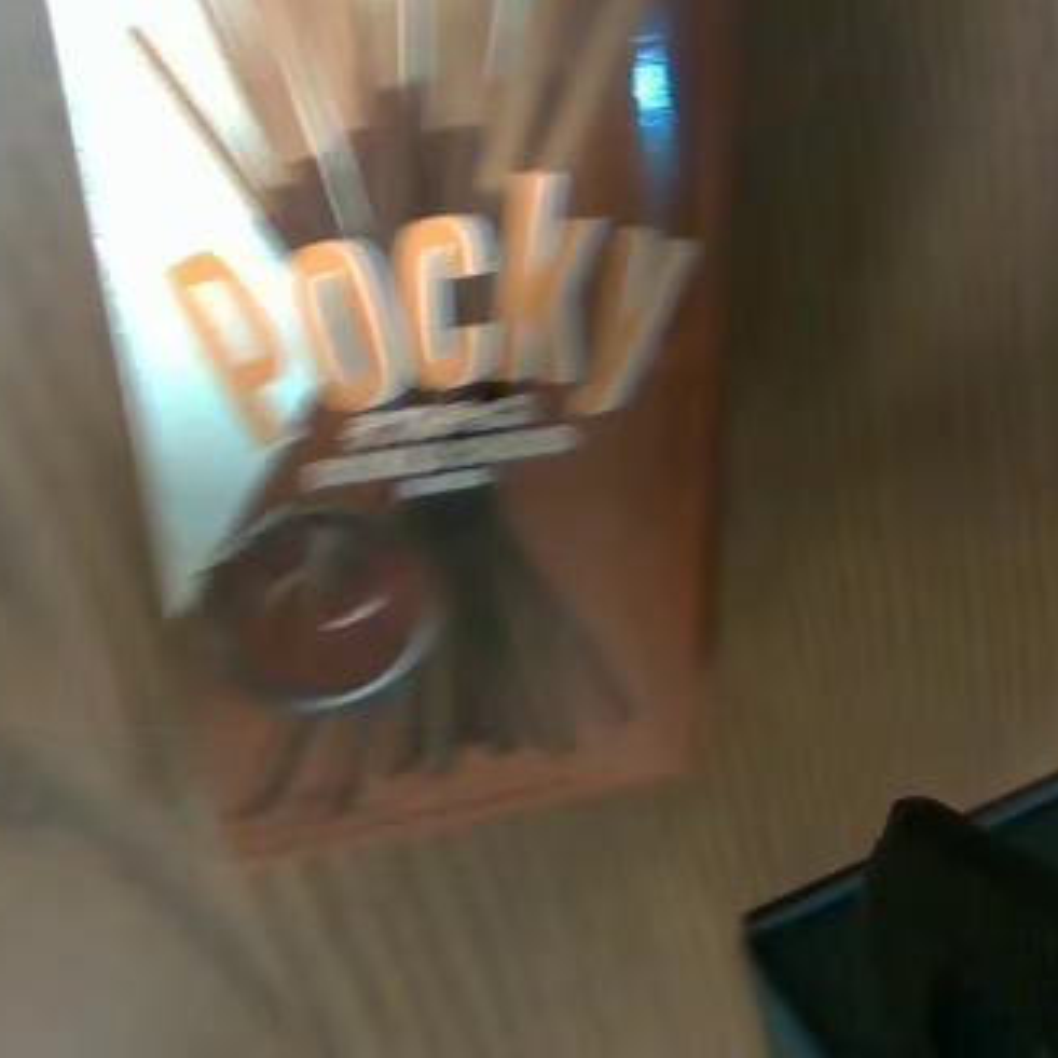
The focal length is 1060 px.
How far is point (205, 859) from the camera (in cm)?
18.3
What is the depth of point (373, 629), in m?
0.145
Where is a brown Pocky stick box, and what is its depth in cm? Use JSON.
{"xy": [393, 76], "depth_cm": 11.7}
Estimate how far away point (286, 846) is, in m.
0.157
